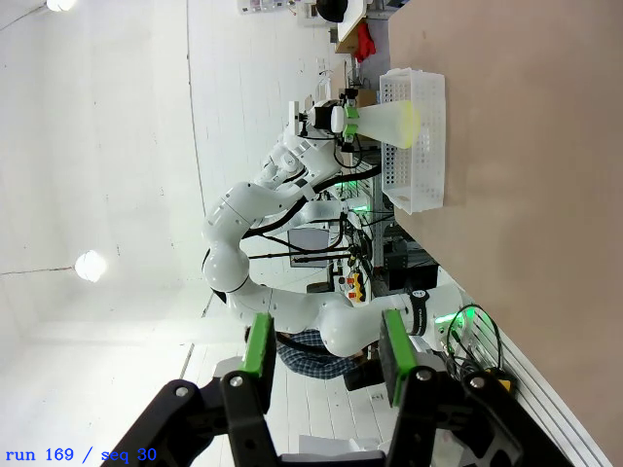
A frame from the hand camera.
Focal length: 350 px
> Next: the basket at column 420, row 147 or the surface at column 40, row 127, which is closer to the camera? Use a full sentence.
Between the basket at column 420, row 147 and the surface at column 40, row 127, the one closer to the camera is the basket at column 420, row 147.
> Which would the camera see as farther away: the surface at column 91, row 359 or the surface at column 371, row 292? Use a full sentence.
Of the pair the surface at column 91, row 359 and the surface at column 371, row 292, the one farther out is the surface at column 91, row 359.
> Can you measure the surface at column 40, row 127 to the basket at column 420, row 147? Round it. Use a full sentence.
The surface at column 40, row 127 and the basket at column 420, row 147 are 548 cm apart.
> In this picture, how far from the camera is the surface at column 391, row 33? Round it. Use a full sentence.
The camera's distance to the surface at column 391, row 33 comes out to 83 cm.
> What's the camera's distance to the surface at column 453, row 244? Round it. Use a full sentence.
The depth of the surface at column 453, row 244 is 66 cm.
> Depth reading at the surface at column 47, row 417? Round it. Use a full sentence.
Relative to the camera, the surface at column 47, row 417 sits at a depth of 232 cm.
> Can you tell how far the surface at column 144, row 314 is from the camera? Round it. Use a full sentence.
The estimated depth of the surface at column 144, row 314 from the camera is 412 cm.
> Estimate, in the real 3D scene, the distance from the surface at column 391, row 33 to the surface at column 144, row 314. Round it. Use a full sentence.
A string stretched from the surface at column 391, row 33 to the surface at column 144, row 314 would measure 434 cm.
